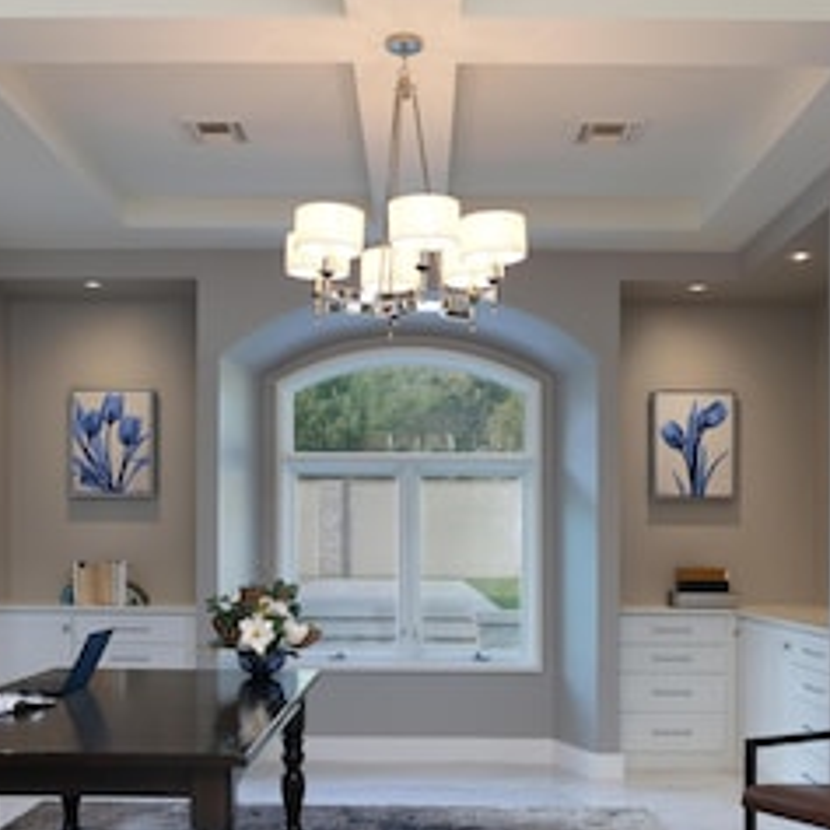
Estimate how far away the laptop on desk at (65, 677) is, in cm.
368.0
